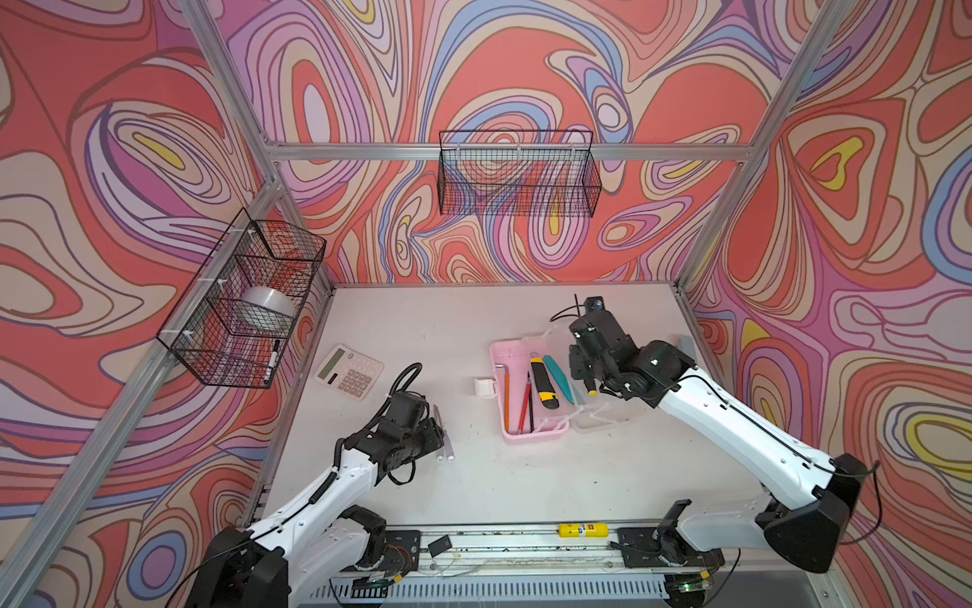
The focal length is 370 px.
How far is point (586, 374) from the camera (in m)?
0.68
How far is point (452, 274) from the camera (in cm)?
125.5
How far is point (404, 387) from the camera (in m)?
0.77
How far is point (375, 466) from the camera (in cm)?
57.0
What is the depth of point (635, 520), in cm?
79.8
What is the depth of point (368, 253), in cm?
118.2
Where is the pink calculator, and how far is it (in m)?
(346, 370), 0.999 m
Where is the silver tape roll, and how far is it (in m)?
(265, 301), 0.750 m
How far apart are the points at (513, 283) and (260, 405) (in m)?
0.81
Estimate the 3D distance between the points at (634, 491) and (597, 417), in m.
0.18
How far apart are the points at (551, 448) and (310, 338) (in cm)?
79.4
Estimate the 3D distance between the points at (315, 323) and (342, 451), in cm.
72.7
